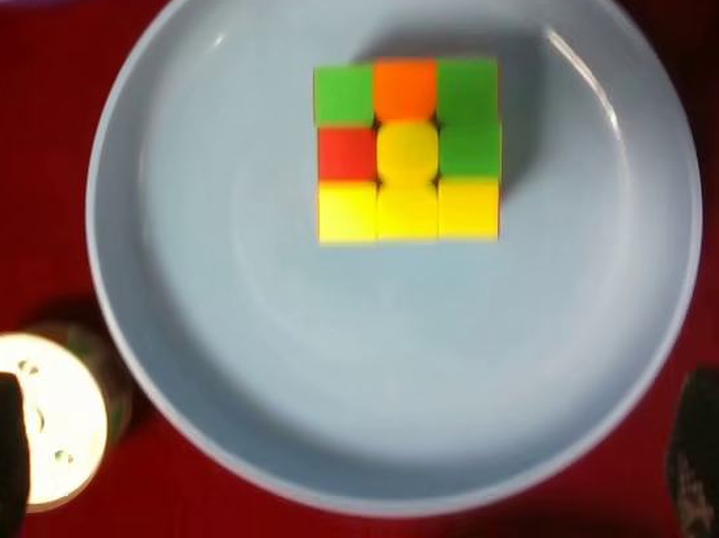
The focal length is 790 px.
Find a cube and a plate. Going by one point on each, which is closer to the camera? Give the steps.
Cube: at (409, 149), depth ≈ 24.8 cm
Plate: at (280, 354), depth ≈ 31.3 cm
Compare the depths: 24.8 < 31.3
Closer: cube
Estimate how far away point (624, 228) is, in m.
0.300
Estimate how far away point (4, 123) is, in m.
0.321
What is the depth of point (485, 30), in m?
0.295
